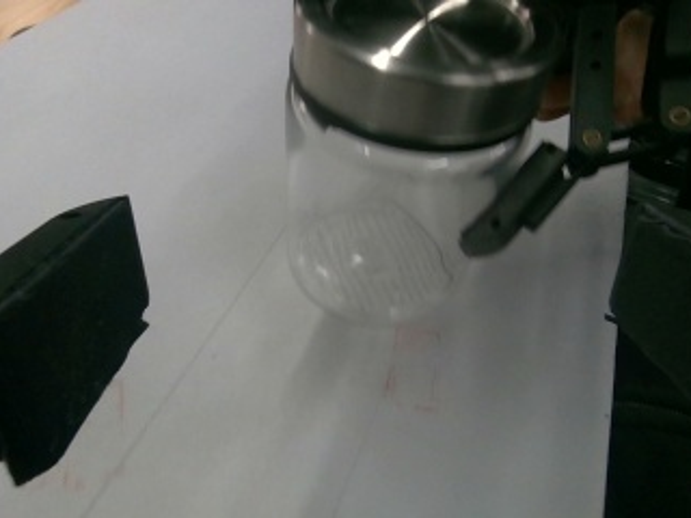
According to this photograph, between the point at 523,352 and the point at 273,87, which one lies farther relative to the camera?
the point at 273,87

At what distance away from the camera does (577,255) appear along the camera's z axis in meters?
0.297

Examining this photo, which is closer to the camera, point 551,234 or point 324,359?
point 324,359

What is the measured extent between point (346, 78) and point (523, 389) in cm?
19.4

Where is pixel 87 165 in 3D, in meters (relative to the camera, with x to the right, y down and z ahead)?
(-0.173, -0.063, 0.314)

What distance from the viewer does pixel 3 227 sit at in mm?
277

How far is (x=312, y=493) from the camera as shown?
202mm

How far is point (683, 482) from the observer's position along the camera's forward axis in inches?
8.29

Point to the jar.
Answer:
[374,216]

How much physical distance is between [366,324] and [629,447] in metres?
0.140

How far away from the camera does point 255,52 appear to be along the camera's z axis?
41.5cm

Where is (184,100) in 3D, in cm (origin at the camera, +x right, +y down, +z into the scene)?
(-12.5, -12.4, 36.5)

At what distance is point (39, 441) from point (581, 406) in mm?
240

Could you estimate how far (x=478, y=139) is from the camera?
11.2 cm

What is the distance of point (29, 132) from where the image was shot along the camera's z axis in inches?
12.94

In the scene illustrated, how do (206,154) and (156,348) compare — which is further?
(206,154)

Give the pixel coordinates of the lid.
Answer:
(422, 65)

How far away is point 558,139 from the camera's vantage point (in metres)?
0.366

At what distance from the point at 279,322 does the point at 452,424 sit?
10.1 cm
